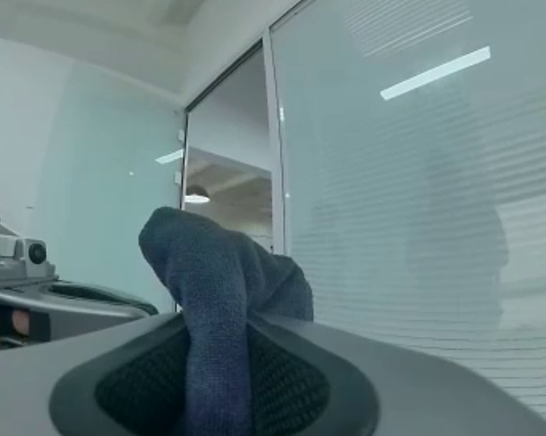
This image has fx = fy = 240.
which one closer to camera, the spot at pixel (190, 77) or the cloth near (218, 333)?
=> The cloth near (218, 333) is closer.
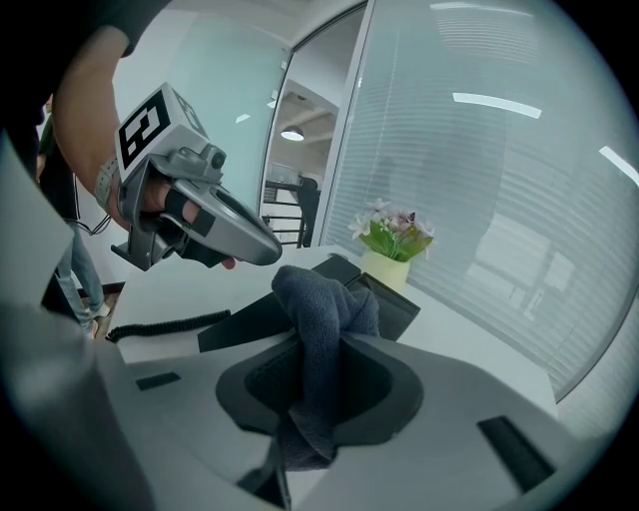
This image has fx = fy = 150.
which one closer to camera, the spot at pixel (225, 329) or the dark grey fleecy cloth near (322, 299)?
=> The dark grey fleecy cloth near (322, 299) is closer.
